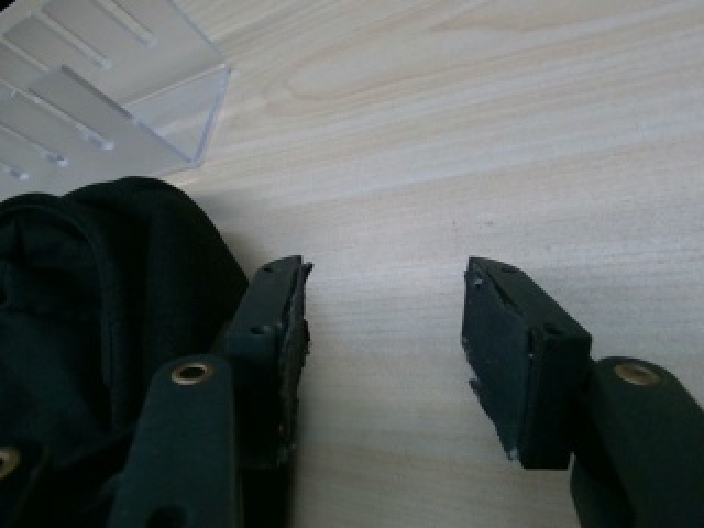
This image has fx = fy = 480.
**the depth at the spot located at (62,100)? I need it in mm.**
187

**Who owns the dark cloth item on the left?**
Can't tell from the photo.

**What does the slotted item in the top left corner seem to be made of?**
Clear plastic or acrylic.

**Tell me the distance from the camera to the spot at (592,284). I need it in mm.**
119

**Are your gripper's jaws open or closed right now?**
They're open.

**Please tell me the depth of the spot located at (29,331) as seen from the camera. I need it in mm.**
128

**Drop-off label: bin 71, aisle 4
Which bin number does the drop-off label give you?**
Bin 71.

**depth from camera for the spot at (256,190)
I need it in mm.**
200

